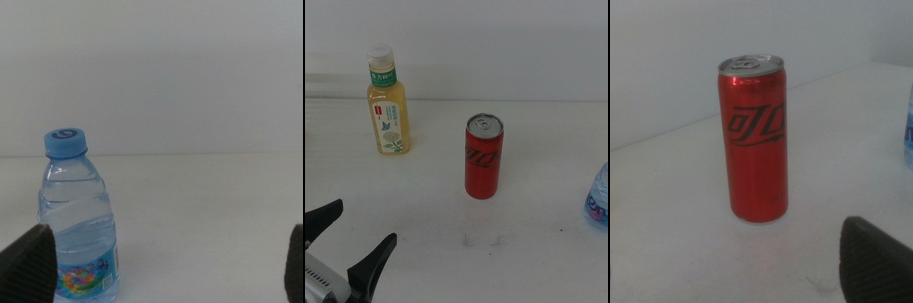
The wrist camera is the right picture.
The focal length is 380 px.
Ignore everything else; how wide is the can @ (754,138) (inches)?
2.1 inches

